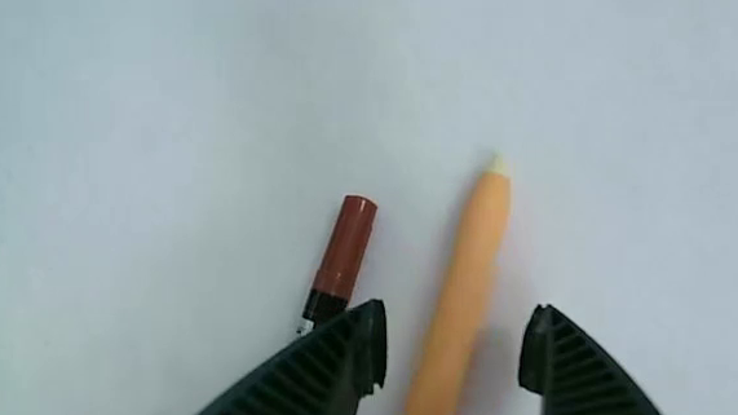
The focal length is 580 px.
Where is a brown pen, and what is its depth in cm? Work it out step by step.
Pixel: (340, 248)
Endpoints: (323, 254), (360, 267)
Apparent size = sqrt((360 - 323)**2 + (267 - 254)**2) = 39 px
Physical size ~ 1.0 cm
Distance from the camera = focal length * physical size / apparent size = 580 * 1.0 / 39 = 14.9 cm
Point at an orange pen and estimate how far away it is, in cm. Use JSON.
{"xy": [468, 264], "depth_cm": 15.0}
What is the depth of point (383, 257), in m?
0.16
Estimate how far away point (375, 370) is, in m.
0.13
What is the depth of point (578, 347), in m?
0.11
